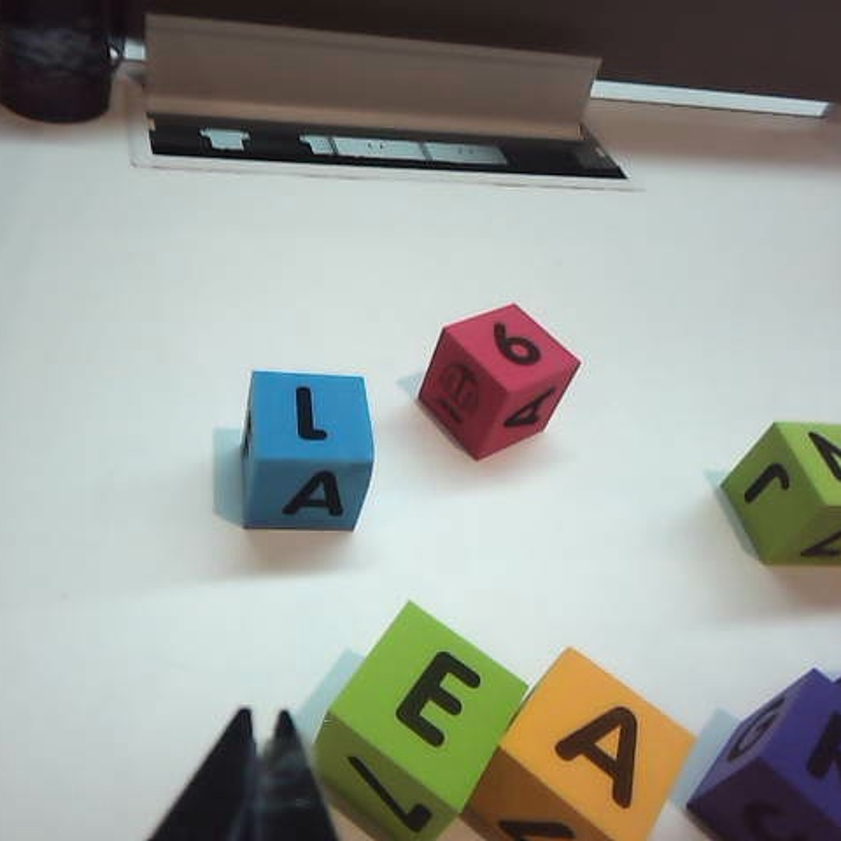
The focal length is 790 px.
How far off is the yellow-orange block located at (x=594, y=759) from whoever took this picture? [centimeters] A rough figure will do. The yellow-orange block located at (x=594, y=759) sits about 25 cm away.
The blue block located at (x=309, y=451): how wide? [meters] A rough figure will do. My estimate is 0.05 m.
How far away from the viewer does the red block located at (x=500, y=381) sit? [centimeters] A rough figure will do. Roughly 37 cm from the viewpoint.
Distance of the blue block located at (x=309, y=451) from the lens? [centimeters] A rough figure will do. It's about 32 cm away.
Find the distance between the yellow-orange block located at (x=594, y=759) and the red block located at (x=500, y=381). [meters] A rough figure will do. I get 0.17 m.
